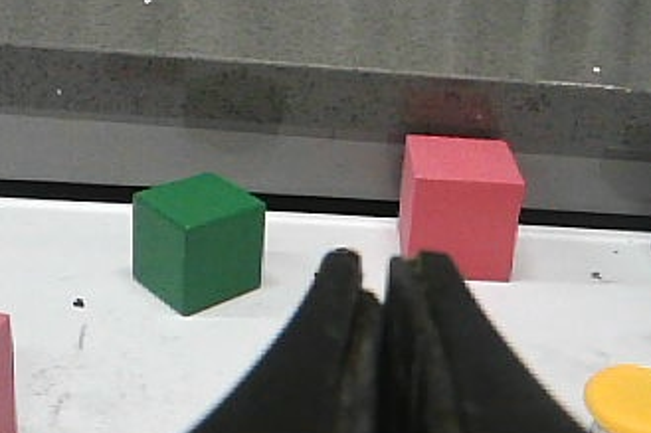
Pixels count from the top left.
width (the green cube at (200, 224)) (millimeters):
64
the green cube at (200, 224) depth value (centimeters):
46.3
